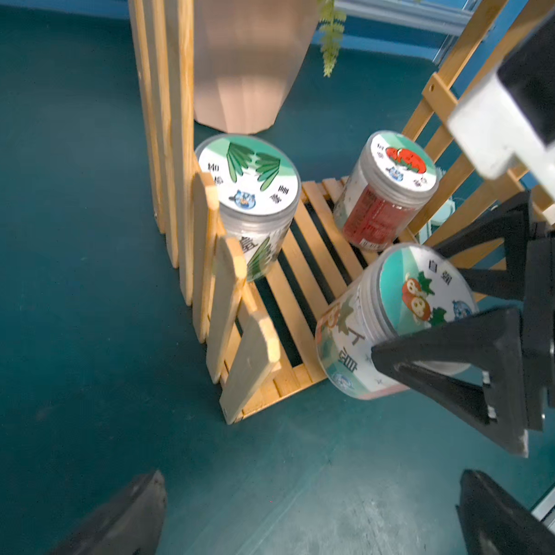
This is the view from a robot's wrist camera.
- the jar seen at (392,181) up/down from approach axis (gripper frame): 5.1 cm up
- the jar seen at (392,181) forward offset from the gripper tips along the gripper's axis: 23.7 cm
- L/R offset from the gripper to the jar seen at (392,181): 7.5 cm right
